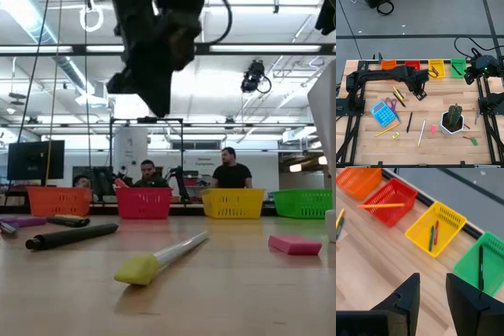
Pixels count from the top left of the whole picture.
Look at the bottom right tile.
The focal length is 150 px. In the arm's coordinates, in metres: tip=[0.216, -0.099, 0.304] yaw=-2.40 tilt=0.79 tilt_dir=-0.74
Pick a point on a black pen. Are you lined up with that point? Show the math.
Black pen: pixel (480, 265)
Going straight down, the gripper lands at: (435, 309)
Offset right in the picture ≈ 0.134 m
Offset up in the picture ≈ 0.118 m
Picture right, in the arm's axes = (cos(yaw), sin(yaw)) = (cos(-2.40), sin(-2.40)) = (-0.737, -0.675)
Picture up, in the arm's axes = (-sin(yaw), cos(yaw)) = (0.675, -0.737)
Move = offset right × picture right + offset up × picture up = 0.134 × (-0.737, -0.675) + 0.118 × (0.675, -0.737) = (-0.019, -0.177) m
Target = tip + move = (0.216, -0.099) + (-0.019, -0.177) = (0.197, -0.276) m
Distance to move = √((-0.019)² + (-0.177)²) = 0.178 m
Lined up (within 0.02 m)? 0.178 ≥ 0.02, so no
